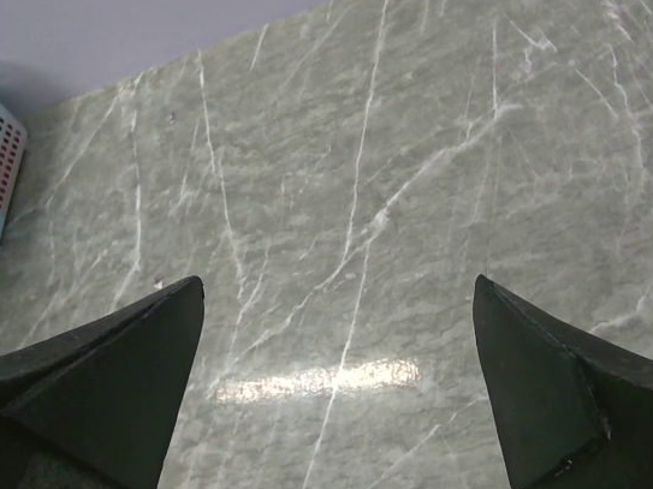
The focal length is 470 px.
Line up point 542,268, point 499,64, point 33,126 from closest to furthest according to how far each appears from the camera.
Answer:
1. point 542,268
2. point 499,64
3. point 33,126

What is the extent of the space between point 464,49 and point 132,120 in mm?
392

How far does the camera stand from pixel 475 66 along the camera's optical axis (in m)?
0.413

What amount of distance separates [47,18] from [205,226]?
305 millimetres

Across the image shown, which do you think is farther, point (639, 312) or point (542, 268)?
point (542, 268)

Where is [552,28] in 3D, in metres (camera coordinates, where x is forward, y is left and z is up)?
(0.394, -0.197, 0.189)

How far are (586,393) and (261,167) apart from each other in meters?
0.425

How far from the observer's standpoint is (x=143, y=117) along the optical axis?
57.0 cm

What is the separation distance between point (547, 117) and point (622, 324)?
0.564 ft

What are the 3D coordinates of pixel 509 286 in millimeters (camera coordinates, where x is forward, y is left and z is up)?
(344, -135, -31)

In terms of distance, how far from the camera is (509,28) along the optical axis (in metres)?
0.411

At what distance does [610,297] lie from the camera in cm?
31.5

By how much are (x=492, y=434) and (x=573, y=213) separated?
0.558ft

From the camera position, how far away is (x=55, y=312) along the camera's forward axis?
524 mm

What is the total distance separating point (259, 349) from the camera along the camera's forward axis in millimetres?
411

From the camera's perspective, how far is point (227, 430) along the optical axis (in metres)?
0.399

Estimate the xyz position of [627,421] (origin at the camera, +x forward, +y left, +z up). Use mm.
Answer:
(63, -41, -24)

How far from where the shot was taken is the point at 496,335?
0.122m

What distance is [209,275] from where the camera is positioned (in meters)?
0.457

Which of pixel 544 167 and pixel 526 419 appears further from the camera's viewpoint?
pixel 544 167

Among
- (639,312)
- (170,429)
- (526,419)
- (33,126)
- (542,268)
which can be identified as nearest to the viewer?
(526,419)

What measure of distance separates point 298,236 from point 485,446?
22.7 cm

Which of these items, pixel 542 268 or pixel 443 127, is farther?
pixel 443 127
